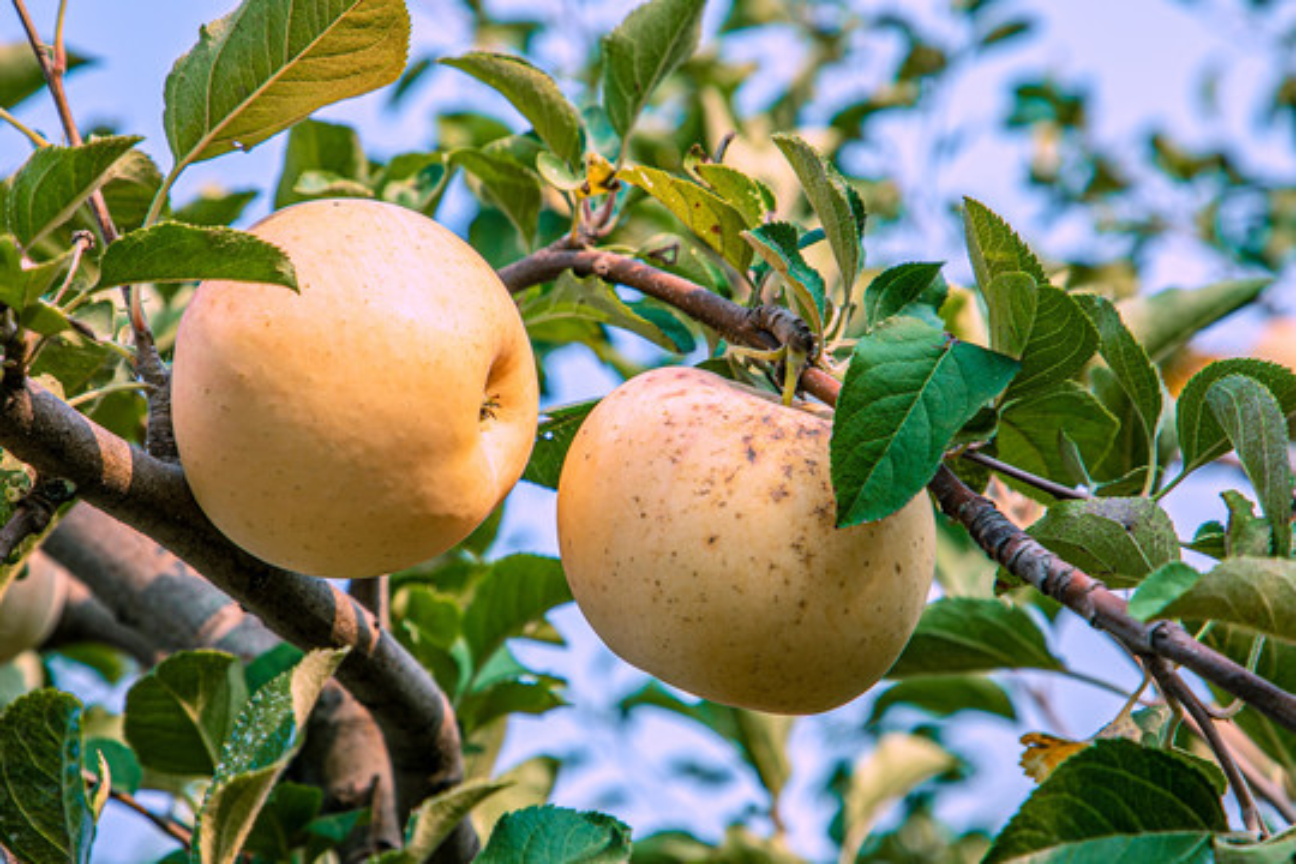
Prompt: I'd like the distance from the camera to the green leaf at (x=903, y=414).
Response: ~0.358 m

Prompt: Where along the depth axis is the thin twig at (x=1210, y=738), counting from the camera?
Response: ~0.359 m

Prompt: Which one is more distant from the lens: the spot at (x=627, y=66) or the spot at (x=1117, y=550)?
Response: the spot at (x=627, y=66)

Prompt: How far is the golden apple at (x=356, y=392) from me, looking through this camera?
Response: ~0.362 m

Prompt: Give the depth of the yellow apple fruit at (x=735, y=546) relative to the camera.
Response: ~0.372 m

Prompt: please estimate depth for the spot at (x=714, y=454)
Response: ~0.382 m

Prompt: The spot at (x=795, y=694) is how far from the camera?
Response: ~0.390 m

